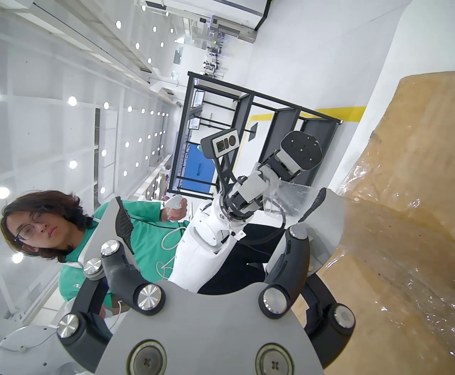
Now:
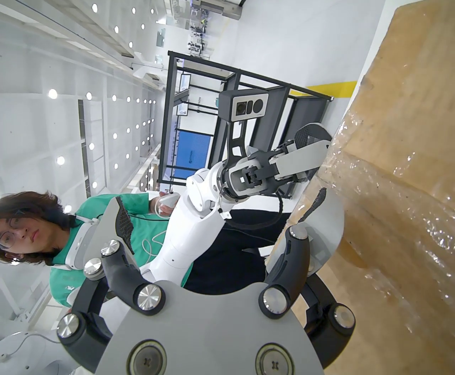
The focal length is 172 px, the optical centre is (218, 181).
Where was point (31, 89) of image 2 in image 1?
[52, 95]
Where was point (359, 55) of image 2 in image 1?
[368, 81]
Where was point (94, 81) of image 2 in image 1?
[112, 92]
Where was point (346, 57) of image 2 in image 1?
[355, 83]
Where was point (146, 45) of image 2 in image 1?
[164, 61]
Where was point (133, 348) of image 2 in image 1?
on the gripper
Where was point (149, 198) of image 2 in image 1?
[161, 207]
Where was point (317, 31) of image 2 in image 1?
[327, 57]
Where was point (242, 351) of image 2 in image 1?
on the gripper
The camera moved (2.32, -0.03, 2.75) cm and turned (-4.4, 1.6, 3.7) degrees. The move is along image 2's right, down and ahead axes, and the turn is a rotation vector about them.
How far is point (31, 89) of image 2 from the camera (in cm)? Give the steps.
Match in image 1: (52, 95)
Lens distortion: too large to triangulate
Depth ≈ 301.3 cm
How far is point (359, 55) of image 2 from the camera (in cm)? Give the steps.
Match in image 1: (368, 81)
Lens distortion: too large to triangulate
Depth ≈ 93.8 cm
